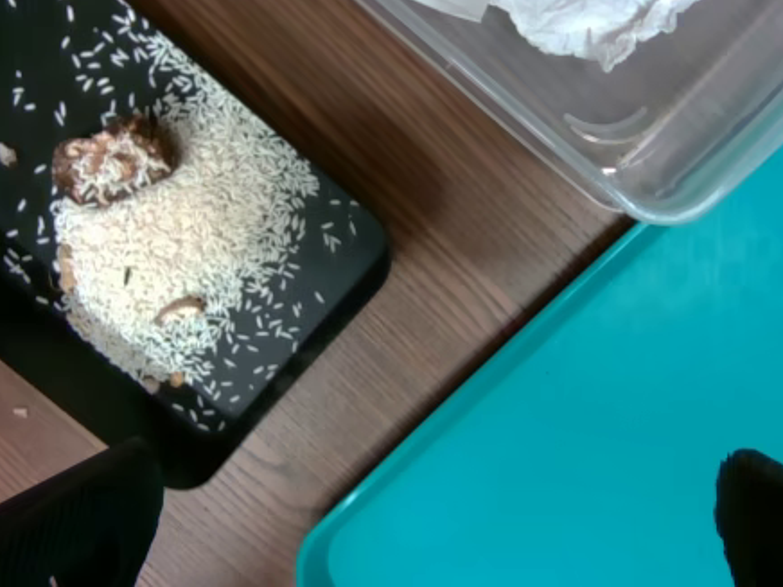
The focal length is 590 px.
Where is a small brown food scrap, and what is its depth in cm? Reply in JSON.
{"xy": [110, 164], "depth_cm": 28.4}
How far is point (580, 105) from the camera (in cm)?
28.3
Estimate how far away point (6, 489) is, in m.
0.359
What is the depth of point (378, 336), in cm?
32.1
